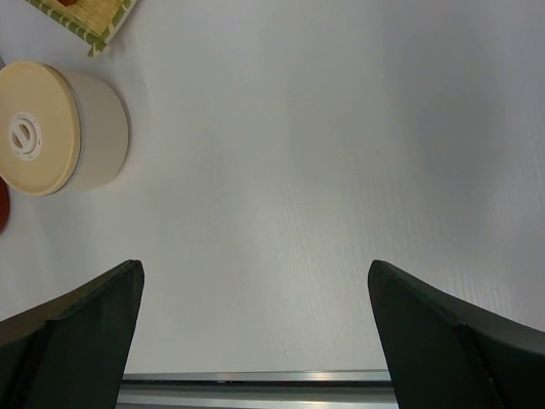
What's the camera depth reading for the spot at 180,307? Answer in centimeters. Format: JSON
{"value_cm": 38.8}

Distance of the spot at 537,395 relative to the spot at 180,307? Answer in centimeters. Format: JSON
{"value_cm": 36.0}

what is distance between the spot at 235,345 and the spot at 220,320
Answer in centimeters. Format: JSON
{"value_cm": 2.7}

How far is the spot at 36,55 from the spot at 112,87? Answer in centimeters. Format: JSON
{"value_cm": 10.9}

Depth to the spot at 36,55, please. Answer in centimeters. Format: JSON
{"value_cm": 41.7}

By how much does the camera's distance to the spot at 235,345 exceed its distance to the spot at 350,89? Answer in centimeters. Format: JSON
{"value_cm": 6.7}

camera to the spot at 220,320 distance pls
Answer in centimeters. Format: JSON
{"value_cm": 37.2}

